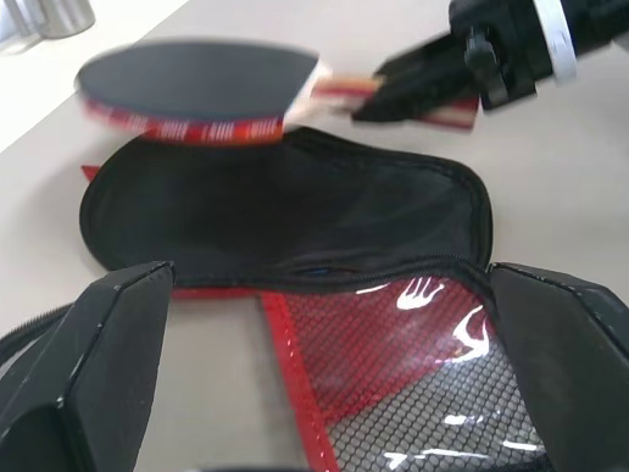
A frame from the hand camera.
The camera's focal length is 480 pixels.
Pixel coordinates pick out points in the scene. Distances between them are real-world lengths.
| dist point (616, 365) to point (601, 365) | 0.003 m |
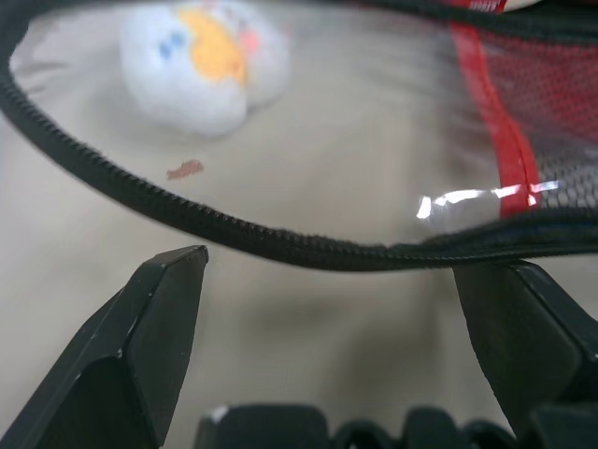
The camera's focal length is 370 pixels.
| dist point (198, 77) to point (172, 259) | 0.085 m |
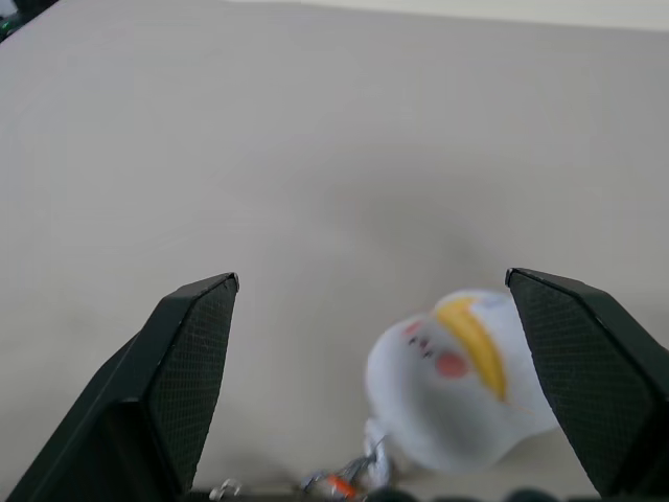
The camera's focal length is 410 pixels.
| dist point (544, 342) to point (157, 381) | 0.077 m |
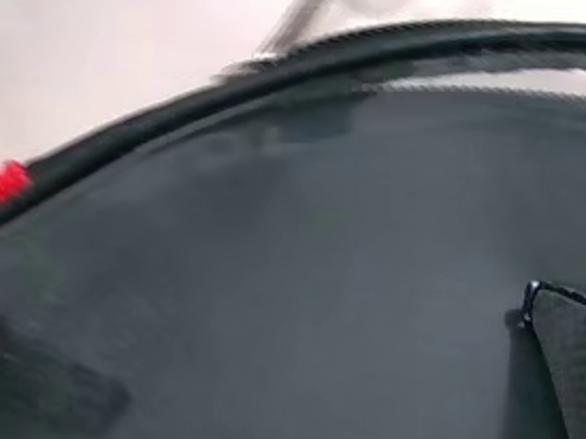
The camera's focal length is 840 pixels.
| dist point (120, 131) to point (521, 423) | 0.059 m |
